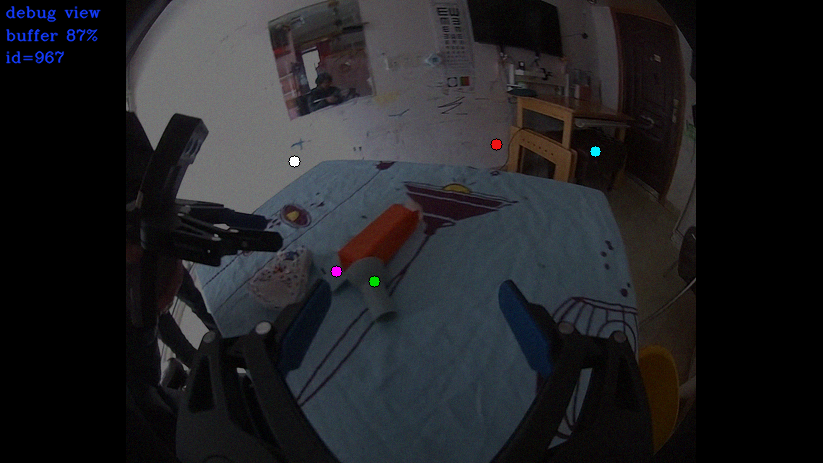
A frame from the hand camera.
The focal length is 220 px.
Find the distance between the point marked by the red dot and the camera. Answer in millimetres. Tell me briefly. 1630mm or so.
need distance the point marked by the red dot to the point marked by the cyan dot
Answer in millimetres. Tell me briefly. Around 823mm.
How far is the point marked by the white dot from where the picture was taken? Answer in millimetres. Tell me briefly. Roughly 1312mm.
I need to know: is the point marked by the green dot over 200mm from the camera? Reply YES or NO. NO
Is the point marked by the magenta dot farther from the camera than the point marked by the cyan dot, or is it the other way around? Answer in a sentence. The point marked by the cyan dot is more distant.
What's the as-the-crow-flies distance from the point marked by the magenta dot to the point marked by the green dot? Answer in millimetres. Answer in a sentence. I'd say 54mm.
